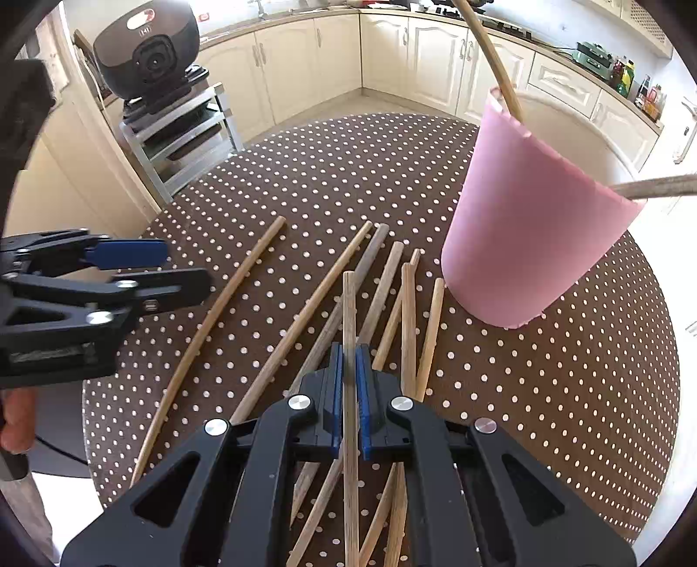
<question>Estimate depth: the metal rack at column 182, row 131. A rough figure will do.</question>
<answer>Estimated at 0.54 m.</answer>
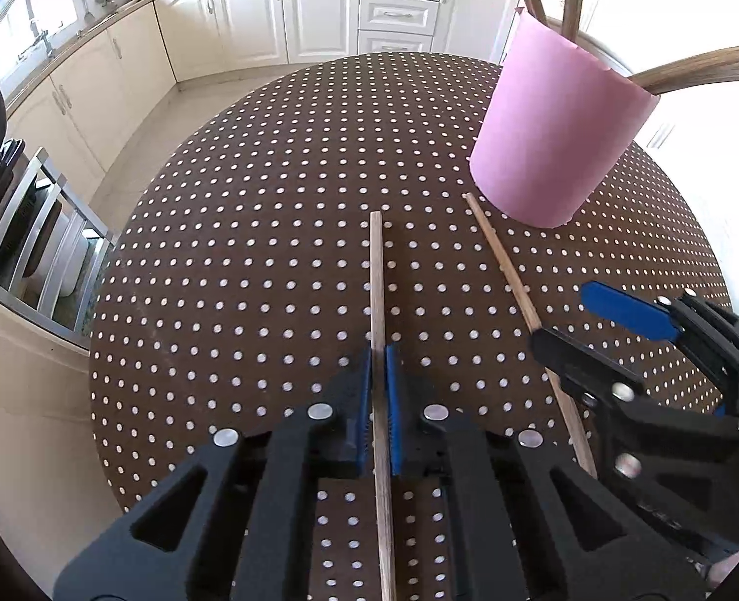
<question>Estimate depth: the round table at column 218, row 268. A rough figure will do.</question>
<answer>Estimated at 0.15 m.</answer>
